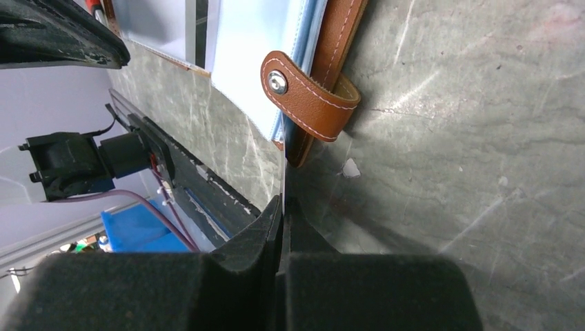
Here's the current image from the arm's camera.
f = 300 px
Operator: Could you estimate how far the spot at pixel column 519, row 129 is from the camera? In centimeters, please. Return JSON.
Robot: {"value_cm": 7.5}
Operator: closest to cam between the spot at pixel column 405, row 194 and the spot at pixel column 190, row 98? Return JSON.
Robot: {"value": "spot at pixel column 405, row 194"}
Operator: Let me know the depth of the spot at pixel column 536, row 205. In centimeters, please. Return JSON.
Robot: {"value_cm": 7.9}
